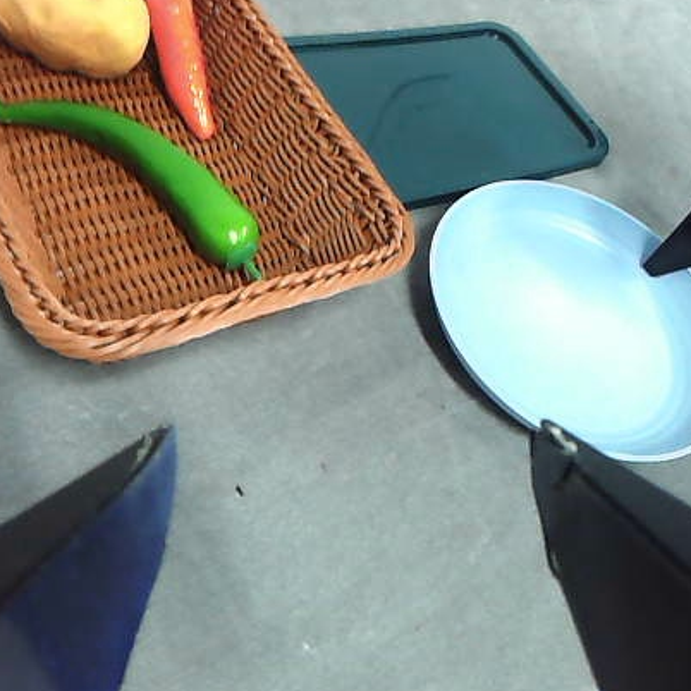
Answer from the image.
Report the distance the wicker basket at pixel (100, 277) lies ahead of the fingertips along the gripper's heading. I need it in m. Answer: 0.244
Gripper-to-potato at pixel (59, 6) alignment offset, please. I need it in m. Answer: 0.155 left, 0.068 up
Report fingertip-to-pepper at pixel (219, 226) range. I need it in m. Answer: 0.268
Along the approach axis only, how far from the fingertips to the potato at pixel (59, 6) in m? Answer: 0.322
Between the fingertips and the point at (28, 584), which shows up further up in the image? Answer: the fingertips
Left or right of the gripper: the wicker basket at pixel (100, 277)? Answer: left
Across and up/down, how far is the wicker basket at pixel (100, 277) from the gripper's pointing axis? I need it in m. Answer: 0.125 left, 0.055 down
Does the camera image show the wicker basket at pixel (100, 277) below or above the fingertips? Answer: above
